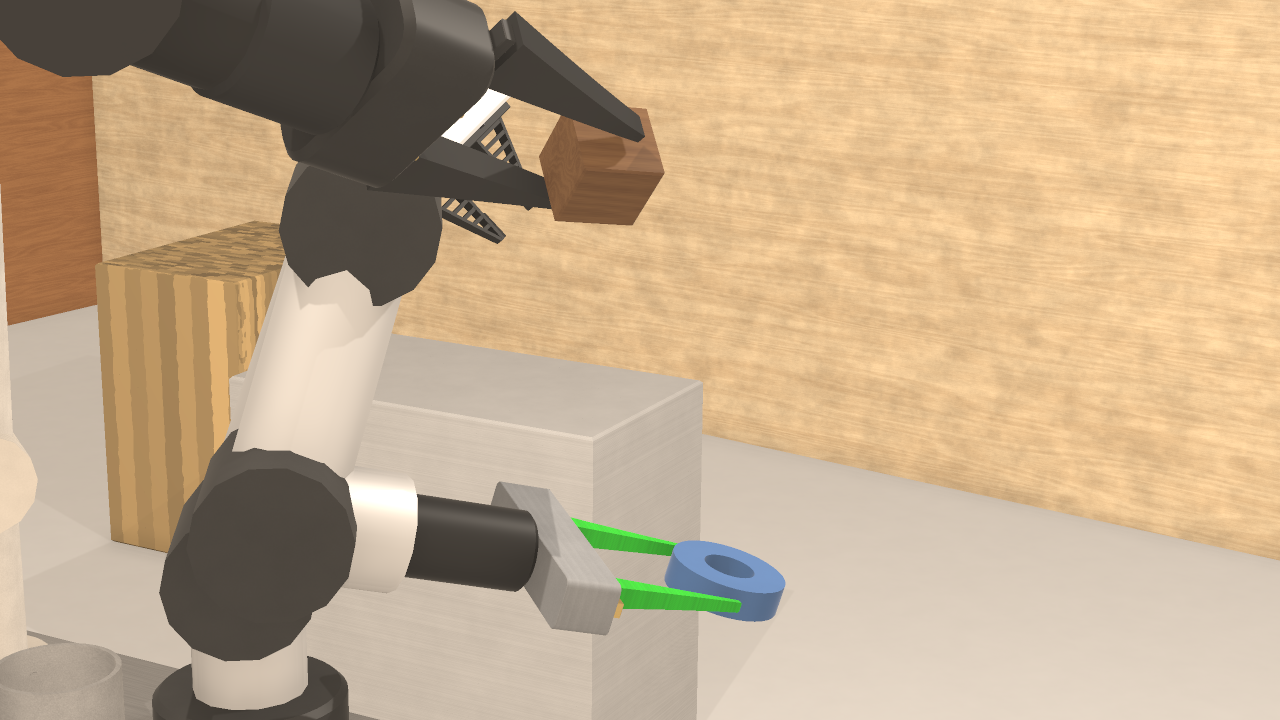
The depth of the block at [599, 172] is 3.3 feet.
Between the surface at [448, 589] and the block at [599, 172], the distance is 6.4 feet.
Measured from the camera, the surface at [126, 199] is 18.4 feet away.
The depth at the surface at [448, 589] is 9.5 feet.
The nearer to the camera, of the surface at [807, 425] and the surface at [823, 577], is the surface at [823, 577].
